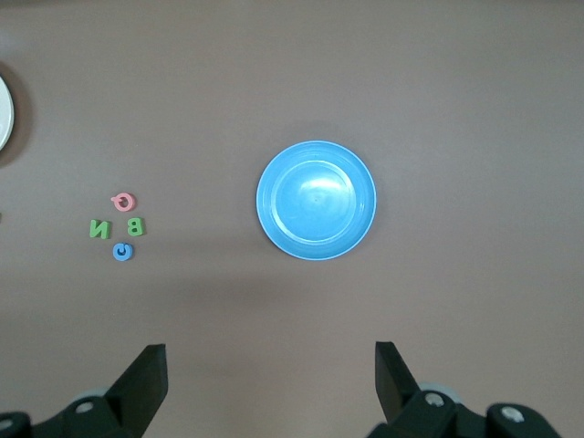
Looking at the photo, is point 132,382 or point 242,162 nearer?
point 132,382

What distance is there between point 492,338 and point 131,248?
0.65 m

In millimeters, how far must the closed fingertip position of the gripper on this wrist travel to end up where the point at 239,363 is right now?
507

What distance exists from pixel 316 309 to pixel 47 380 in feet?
1.66

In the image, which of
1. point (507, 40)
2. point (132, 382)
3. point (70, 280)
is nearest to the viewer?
point (132, 382)

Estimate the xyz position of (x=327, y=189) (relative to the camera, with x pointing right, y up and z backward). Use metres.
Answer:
(0.056, 0.052, -0.596)

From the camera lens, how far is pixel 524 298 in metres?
0.60

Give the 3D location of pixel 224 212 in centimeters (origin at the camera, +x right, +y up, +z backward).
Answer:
(-12.2, 1.4, -61.3)

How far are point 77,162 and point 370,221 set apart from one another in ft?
1.70

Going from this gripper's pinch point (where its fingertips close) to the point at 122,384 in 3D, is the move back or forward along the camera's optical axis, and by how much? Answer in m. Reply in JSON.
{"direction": "back", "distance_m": 0.047}

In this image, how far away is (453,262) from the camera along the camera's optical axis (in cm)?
60.5

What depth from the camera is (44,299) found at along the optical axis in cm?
63.1

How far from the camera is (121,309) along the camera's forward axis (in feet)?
2.06

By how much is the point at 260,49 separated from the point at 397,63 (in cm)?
23.2

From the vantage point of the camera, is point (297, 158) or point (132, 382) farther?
point (297, 158)

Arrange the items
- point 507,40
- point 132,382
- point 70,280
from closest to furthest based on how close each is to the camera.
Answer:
1. point 132,382
2. point 507,40
3. point 70,280

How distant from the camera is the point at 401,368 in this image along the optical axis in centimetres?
12.4

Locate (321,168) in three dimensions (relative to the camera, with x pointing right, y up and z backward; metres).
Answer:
(0.046, 0.088, -0.594)

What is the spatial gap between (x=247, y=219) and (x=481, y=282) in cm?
41.8

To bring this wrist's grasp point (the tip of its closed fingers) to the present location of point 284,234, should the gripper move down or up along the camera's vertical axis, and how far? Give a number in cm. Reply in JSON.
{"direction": "up", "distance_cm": 3.5}

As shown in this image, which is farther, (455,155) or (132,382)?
(455,155)

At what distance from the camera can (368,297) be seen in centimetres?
61.3

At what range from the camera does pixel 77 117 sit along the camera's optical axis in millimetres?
611

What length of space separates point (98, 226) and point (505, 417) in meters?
0.66

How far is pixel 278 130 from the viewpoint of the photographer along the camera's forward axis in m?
0.60

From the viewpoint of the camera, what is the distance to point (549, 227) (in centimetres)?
59.7

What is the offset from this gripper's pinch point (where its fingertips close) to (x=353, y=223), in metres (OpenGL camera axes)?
(0.110, 0.055, -0.429)
